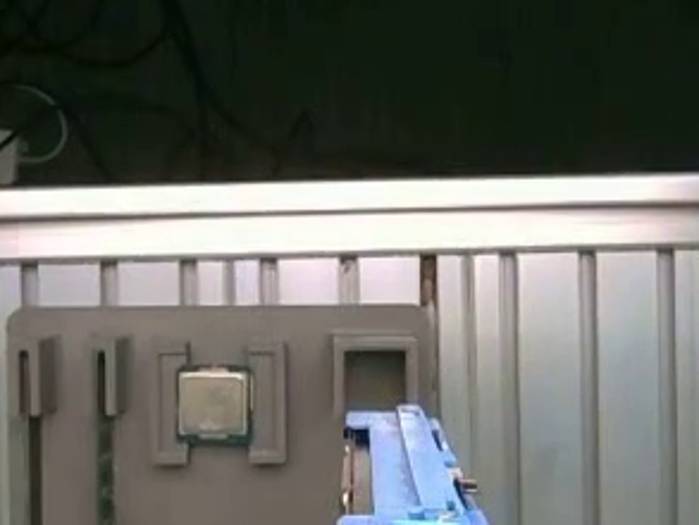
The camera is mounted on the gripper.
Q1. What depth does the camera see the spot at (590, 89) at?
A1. The camera is 1298 mm from the spot at (590, 89).

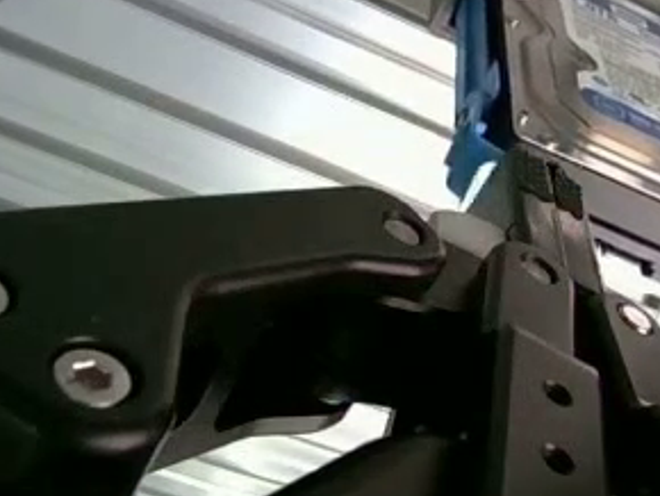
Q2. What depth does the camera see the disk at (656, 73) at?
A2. The camera is 267 mm from the disk at (656, 73).

